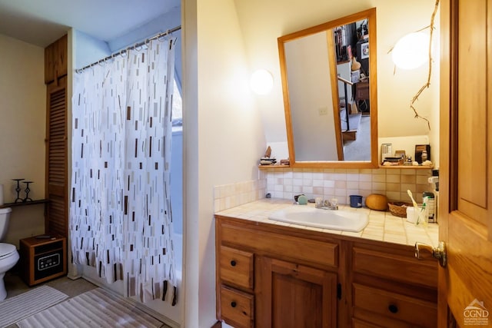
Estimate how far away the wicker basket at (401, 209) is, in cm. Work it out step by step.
Edge pixels: (389, 201), (410, 206)
Real size: about 13.6 cm
Size in pixels = sqrt((410 - 389)^2 + (206 - 201)^2) = 22 px
Focal length: about 220 px
Depth = focal length * real size / size in pixels = 220 * 13.6 / 22 = 136.0 cm
